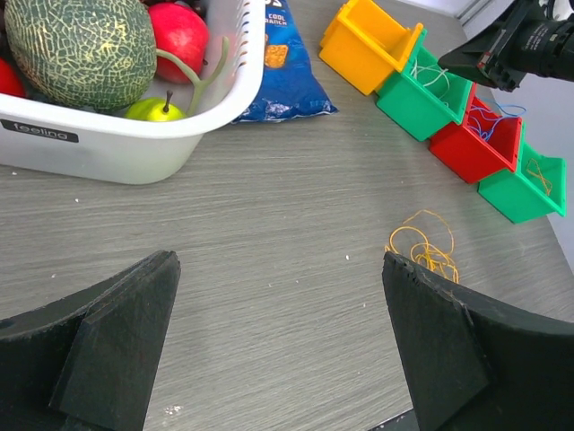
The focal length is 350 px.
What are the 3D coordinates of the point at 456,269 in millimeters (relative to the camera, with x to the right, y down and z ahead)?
(255, 79, 529)

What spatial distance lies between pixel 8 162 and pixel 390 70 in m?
0.478

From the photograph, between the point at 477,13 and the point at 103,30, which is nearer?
the point at 103,30

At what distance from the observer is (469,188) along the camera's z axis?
24.14 inches

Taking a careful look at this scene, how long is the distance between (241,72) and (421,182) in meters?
0.381

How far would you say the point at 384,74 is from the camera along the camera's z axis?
1.720 feet

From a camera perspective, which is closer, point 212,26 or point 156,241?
point 156,241

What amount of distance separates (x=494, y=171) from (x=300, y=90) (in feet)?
1.143

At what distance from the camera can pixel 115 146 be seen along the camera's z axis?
0.264 m

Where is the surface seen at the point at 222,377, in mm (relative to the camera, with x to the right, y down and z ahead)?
(-62, 153, 334)

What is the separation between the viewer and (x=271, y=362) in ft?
1.178

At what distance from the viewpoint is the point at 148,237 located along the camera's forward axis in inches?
13.70

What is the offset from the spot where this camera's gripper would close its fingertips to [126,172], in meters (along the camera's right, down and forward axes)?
(-0.141, -0.058, 0.165)

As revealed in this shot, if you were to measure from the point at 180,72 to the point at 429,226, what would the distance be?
0.404 metres

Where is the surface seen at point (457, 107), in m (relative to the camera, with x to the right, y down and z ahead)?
(0.266, -0.172, 0.547)

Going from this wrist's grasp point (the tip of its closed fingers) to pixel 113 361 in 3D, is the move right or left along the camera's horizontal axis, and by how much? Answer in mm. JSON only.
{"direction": "left", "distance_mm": 43}

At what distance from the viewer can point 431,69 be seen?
63.1 cm

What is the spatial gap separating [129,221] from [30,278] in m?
0.094

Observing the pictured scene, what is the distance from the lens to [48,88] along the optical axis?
0.286 meters

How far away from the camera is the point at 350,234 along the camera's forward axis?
0.461m

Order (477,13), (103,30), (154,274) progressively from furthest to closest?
(477,13), (103,30), (154,274)

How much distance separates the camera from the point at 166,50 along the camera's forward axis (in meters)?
0.357

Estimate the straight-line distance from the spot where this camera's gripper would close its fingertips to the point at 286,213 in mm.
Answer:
280

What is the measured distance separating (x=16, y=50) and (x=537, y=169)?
30.63 inches

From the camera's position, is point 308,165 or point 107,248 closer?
point 107,248

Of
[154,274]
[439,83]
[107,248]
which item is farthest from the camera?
[439,83]

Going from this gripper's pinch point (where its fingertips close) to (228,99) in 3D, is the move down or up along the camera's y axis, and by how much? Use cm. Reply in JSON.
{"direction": "up", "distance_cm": 10.7}
